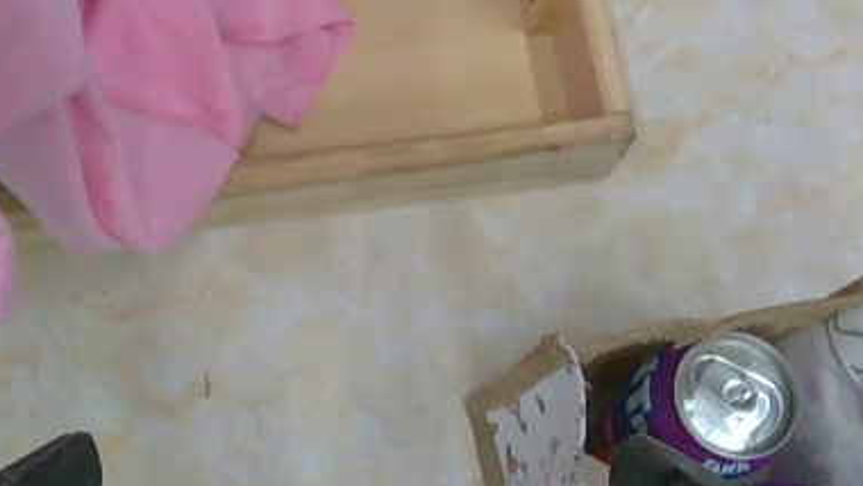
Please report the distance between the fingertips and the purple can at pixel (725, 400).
about 269 millimeters

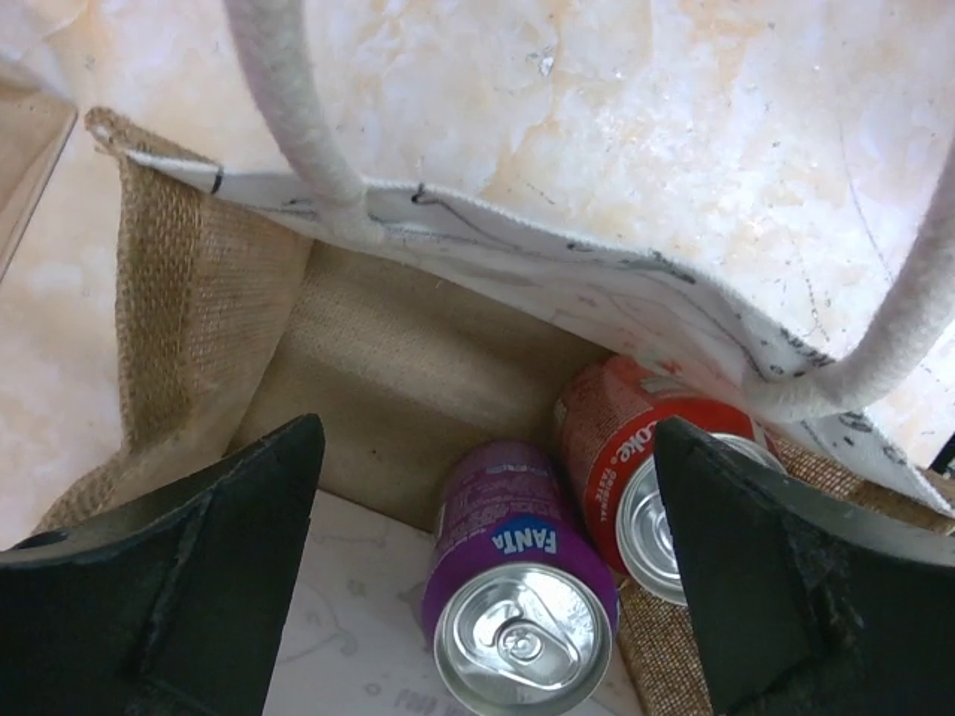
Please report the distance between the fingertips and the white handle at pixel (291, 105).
about 92 millimeters

